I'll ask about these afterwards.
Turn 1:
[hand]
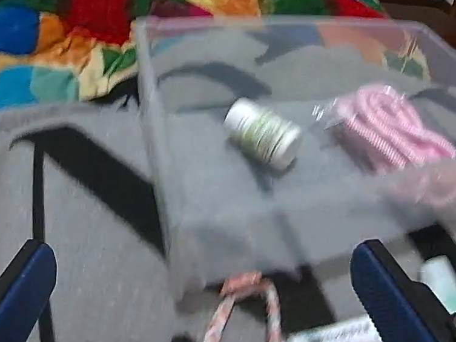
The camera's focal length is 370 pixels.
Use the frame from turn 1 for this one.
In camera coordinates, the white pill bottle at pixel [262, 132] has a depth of twenty-four centimetres.
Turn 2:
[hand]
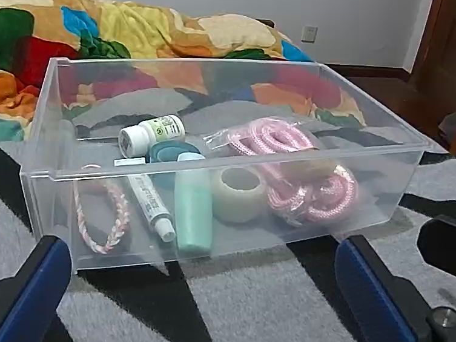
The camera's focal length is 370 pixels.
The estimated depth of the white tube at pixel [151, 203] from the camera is eighteen centimetres.
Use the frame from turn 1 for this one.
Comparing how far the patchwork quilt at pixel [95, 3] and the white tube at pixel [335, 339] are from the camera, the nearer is the white tube.
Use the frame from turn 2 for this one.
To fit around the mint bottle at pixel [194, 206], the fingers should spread two centimetres.
